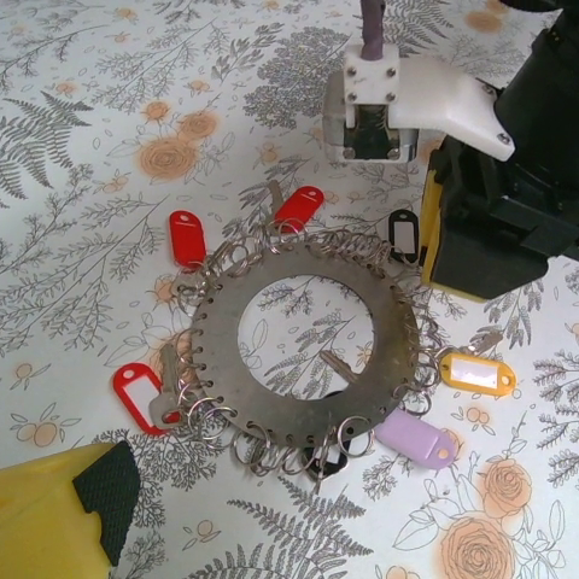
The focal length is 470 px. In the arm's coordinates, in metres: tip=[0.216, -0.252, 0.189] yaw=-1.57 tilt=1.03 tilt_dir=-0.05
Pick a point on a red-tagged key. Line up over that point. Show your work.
Red-tagged key: pixel (187, 235)
Spot straight below the gripper: (335, 541)
Offset right in the picture ≈ -0.104 m
Offset up in the picture ≈ 0.181 m
Picture right, in the arm's axes = (cos(yaw), sin(yaw)) = (cos(-1.57), sin(-1.57)) = (0.001, -1.000)
Picture up, in the arm's axes = (-sin(yaw), cos(yaw)) = (1.000, 0.001)
Move = offset right · picture right + offset up · picture up = -0.104 · (0.001, -1.000) + 0.181 · (1.000, 0.001) = (0.181, 0.104) m
Goal = tip + move = (0.216, -0.252) + (0.181, 0.104) = (0.397, -0.148) m
Distance to move = √(0.181² + 0.104²) = 0.209 m
Lined up already (within 0.02 m)? 0.209 ≥ 0.02, so no
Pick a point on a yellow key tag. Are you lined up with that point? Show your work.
Yellow key tag: pixel (466, 373)
Spot straight below the gripper: (335, 541)
Offset right in the picture ≈ 0.078 m
Offset up in the picture ≈ 0.092 m
Picture right, in the arm's axes = (cos(yaw), sin(yaw)) = (cos(-1.57), sin(-1.57)) = (0.001, -1.000)
Picture up, in the arm's axes = (-sin(yaw), cos(yaw)) = (1.000, 0.001)
Move = offset right · picture right + offset up · picture up = 0.078 · (0.001, -1.000) + 0.092 · (1.000, 0.001) = (0.092, -0.078) m
Goal = tip + move = (0.216, -0.252) + (0.092, -0.078) = (0.308, -0.330) m
Distance to move = √(0.092² + (-0.078)²) = 0.121 m
Lined up (within 0.02 m)? 0.121 ≥ 0.02, so no
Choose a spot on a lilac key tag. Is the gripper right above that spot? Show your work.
Lilac key tag: pixel (422, 443)
Spot straight below the gripper: (335, 541)
Offset right in the picture ≈ 0.047 m
Offset up in the picture ≈ 0.048 m
Picture right, in the arm's axes = (cos(yaw), sin(yaw)) = (cos(-1.57), sin(-1.57)) = (0.001, -1.000)
Picture up, in the arm's axes = (-sin(yaw), cos(yaw)) = (1.000, 0.001)
Move = offset right · picture right + offset up · picture up = 0.047 · (0.001, -1.000) + 0.048 · (1.000, 0.001) = (0.048, -0.047) m
Goal = tip + move = (0.216, -0.252) + (0.048, -0.047) = (0.264, -0.299) m
Distance to move = √(0.048² + (-0.047)²) = 0.067 m
Lined up (within 0.02 m)? 0.067 ≥ 0.02, so no
